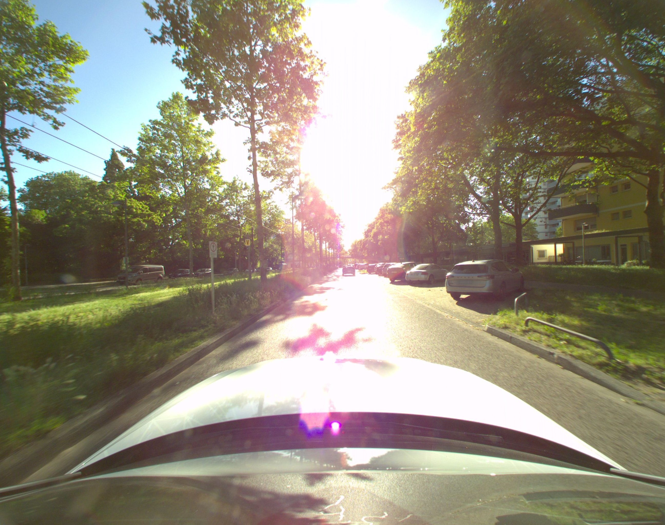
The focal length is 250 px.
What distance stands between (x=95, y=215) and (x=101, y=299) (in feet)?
65.0

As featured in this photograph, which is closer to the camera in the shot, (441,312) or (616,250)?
(441,312)

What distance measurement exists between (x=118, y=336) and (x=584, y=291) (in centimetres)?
1353

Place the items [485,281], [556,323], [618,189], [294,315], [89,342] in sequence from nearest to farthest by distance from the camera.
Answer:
1. [89,342]
2. [556,323]
3. [294,315]
4. [485,281]
5. [618,189]

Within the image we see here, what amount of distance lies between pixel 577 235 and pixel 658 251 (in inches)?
485

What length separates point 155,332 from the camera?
4937 millimetres

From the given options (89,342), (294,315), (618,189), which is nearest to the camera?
(89,342)

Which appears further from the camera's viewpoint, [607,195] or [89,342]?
[607,195]

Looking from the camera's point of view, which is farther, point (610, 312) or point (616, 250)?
point (616, 250)

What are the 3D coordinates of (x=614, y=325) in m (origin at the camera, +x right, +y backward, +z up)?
(5.43, -4.87, -1.24)

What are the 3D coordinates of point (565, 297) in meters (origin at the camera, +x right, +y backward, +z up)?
(7.48, -8.15, -1.18)

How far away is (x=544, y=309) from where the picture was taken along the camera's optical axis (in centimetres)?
652

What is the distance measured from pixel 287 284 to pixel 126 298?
8.28 metres

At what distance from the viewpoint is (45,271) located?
3619 cm

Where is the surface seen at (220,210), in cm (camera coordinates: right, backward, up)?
(-1567, -3347, 673)

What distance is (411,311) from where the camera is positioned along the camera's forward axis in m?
8.07

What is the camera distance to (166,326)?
524cm

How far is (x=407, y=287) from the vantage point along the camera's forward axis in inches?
608

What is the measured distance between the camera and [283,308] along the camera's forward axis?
29.0 feet

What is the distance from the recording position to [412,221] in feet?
91.1

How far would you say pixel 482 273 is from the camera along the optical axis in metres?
8.51

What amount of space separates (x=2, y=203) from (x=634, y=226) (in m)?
53.5

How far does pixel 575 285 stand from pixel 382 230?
30.2m
